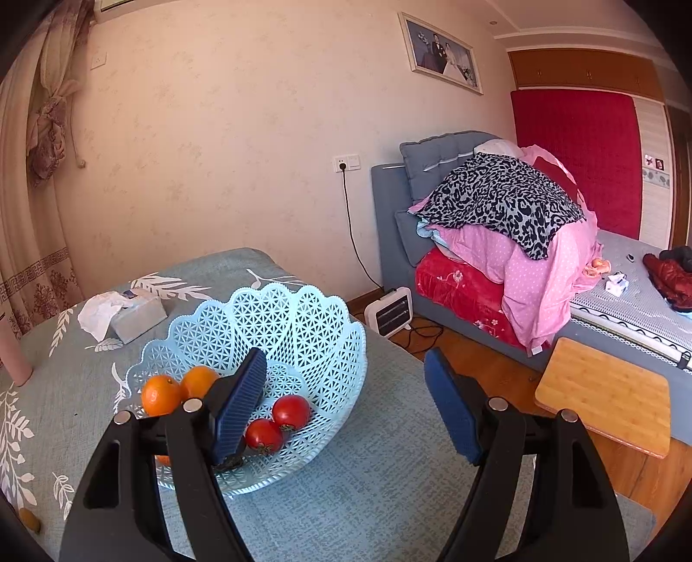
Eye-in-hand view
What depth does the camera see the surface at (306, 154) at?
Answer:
About 1266 millimeters.
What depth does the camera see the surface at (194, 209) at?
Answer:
About 1048 millimeters.
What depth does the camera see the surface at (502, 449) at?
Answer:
About 50 millimeters.
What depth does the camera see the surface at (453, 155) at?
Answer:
About 1497 millimeters.
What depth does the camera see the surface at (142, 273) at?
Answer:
About 973 millimeters.
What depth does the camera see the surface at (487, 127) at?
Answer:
About 2078 millimeters.
